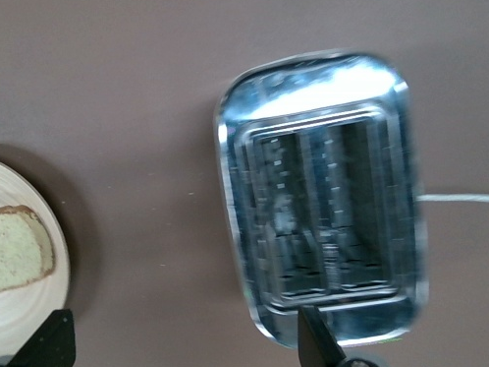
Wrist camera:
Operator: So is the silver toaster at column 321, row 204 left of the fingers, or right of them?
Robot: For the silver toaster at column 321, row 204, it's right.
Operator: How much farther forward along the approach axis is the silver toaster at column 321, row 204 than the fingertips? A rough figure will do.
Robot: Approximately 15 cm.
